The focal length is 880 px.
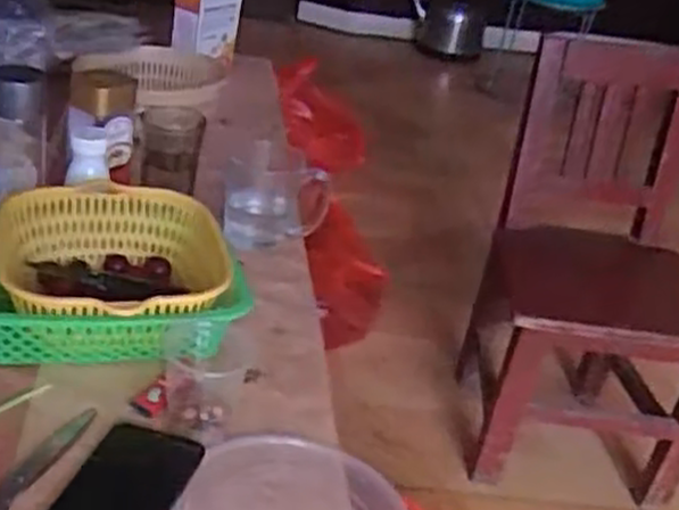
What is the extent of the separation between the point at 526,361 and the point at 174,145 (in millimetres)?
575

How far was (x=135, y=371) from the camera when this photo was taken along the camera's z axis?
0.715m

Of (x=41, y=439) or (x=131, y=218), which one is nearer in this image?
(x=41, y=439)

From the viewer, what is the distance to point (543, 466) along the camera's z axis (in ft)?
4.370

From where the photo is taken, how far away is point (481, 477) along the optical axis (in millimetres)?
1303

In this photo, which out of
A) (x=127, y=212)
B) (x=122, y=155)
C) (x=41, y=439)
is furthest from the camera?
(x=122, y=155)

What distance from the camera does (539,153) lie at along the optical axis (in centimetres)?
138.3

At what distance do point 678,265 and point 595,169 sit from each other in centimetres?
18.2

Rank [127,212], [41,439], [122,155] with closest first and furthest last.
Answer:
[41,439], [127,212], [122,155]

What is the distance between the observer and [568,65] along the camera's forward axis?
133.4 centimetres

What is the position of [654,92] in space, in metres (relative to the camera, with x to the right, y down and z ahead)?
(0.434, -0.229, 1.373)

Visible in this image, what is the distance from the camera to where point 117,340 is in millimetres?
697

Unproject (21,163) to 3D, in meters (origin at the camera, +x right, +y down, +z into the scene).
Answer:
(-0.364, -0.106, 0.966)

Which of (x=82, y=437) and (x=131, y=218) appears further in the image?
(x=131, y=218)

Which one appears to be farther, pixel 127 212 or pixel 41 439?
pixel 127 212

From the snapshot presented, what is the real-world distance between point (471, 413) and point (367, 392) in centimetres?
16.8

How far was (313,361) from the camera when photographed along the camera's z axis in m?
0.783

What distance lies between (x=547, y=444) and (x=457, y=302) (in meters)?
0.369

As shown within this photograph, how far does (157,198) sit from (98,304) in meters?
0.180

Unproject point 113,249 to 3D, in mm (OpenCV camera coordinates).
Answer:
(-218, -5, 827)

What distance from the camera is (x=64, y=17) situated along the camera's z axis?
1.170 meters

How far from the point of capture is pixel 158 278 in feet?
2.665

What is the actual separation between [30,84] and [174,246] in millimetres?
202
